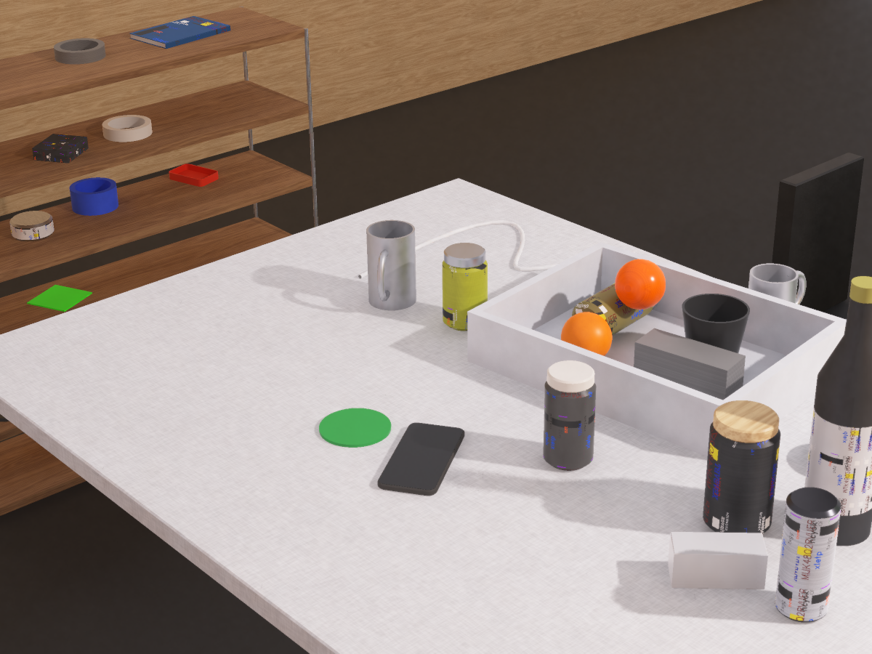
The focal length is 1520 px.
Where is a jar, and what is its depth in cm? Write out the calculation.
Position in the image: (569, 415)
Edges: (568, 470), (570, 360)
Size in pixels = √((570 - 568)² + (470 - 360)²) = 110 px
Physical size ≈ 13.1 cm
Depth = focal length · physical size / size in pixels = 1520 · 13.1 / 110 = 181.0 cm
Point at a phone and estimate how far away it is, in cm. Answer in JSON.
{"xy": [421, 459], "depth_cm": 182.0}
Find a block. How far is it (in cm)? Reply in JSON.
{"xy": [690, 362], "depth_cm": 193.6}
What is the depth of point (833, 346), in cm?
197.1
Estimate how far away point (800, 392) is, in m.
1.932
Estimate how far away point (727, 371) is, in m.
1.908
